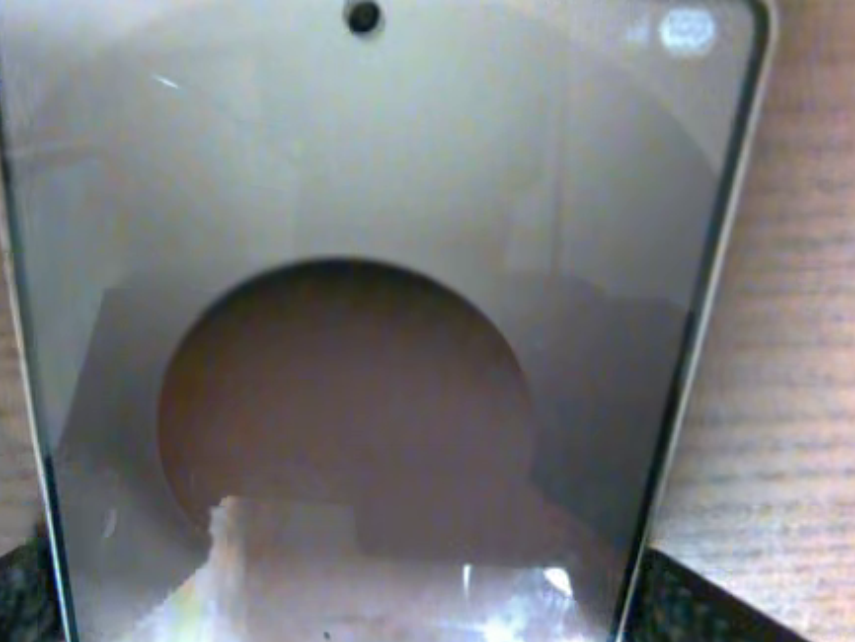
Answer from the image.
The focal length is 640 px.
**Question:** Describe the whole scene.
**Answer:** A close-up shows a phone-like device with a glossy grey screen and a thin metallic frame, lying on a wood-grained surface. Its screen shows a large dark round shape and reflections, with a small dark camera hole near the top. Dark textured objects show at the bottom left and right corners.

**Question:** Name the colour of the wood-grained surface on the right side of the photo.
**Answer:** Light pinkish brown

**Question:** What is the separation between the fingertips and the phone at <354, 238>?
**Answer:** Something like 0.053 metres.

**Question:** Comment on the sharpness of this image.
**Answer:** The image is soft and somewhat blurry, with little fine detail.

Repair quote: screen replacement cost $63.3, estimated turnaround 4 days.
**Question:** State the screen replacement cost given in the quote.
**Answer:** $63.3

